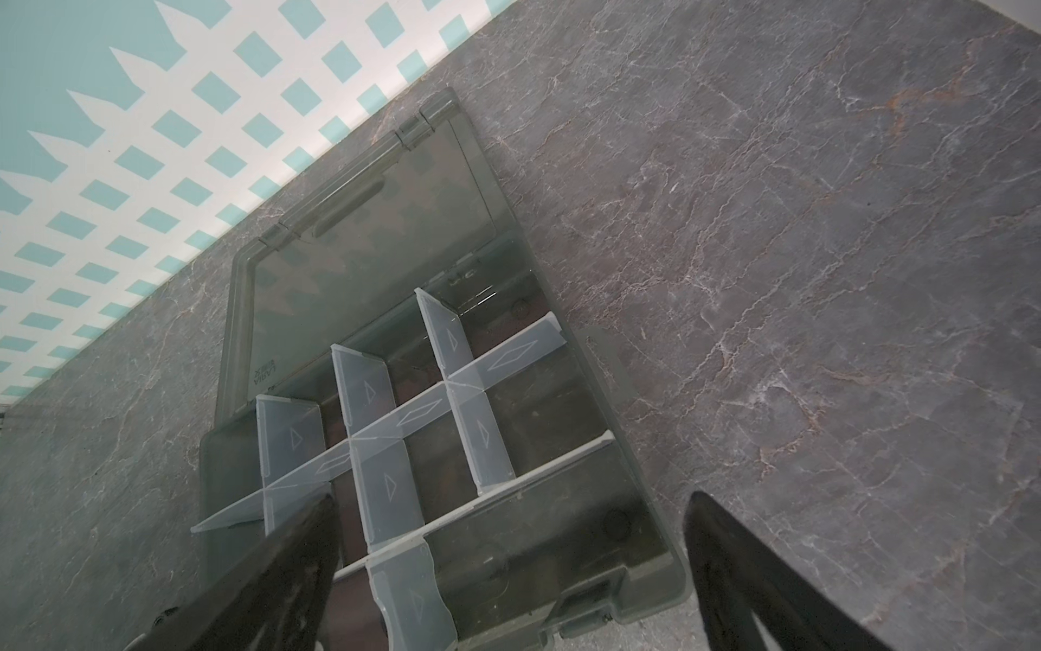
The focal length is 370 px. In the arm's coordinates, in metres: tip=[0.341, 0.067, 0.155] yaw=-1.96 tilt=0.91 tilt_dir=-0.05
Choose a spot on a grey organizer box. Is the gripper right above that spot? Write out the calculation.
Grey organizer box: pixel (410, 410)
Going straight down, the gripper lands at: (602, 489)
Offset right in the picture: about -0.106 m
Offset up in the picture: about 0.043 m
Picture right, in the arm's axes = (cos(yaw), sin(yaw)) = (cos(-1.96), sin(-1.96)) = (-0.379, -0.925)
Picture up, in the arm's axes = (-sin(yaw), cos(yaw)) = (0.925, -0.379)
Move = offset right * picture right + offset up * picture up = -0.106 * (-0.379, -0.925) + 0.043 * (0.925, -0.379) = (0.080, 0.082) m
Goal = tip + move = (0.341, 0.067) + (0.080, 0.082) = (0.421, 0.149) m
Length of the move = sqrt(0.080^2 + 0.082^2) = 0.115 m
Lined up (within 0.02 m)? 0.115 >= 0.02, so no
